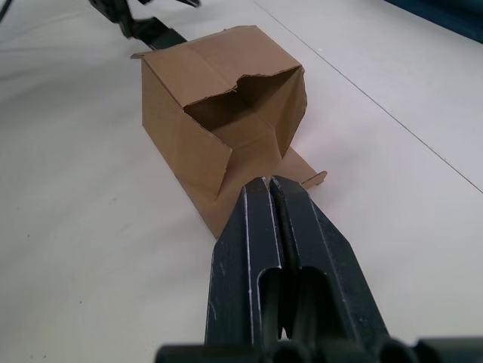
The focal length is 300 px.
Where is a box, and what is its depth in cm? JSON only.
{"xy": [244, 105], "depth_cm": 29.5}
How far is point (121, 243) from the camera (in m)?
0.203
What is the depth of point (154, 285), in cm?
18.8
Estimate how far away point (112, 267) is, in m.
0.193
